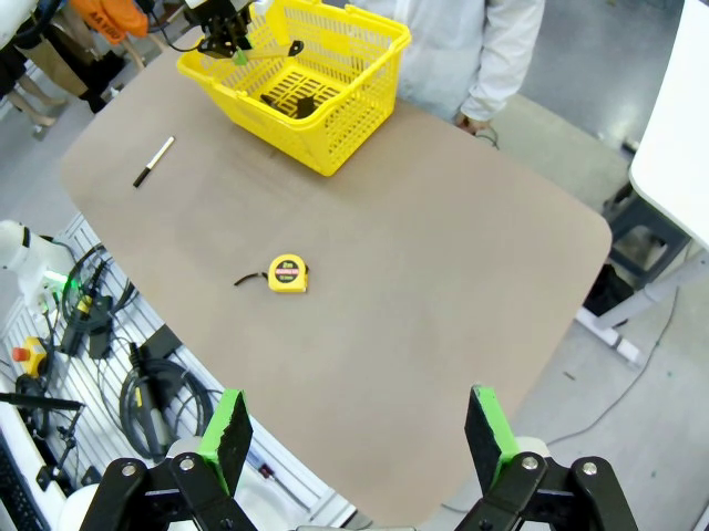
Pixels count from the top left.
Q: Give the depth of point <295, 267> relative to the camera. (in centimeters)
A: Close to 61.4 cm.
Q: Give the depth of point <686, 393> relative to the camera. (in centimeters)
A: Close to 121.1 cm.
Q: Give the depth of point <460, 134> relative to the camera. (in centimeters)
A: Close to 67.9 cm.
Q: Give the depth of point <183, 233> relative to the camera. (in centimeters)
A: Close to 69.5 cm.
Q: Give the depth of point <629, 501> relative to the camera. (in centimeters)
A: Close to 111.9 cm.
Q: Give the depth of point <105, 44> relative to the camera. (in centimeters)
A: Close to 234.8 cm.
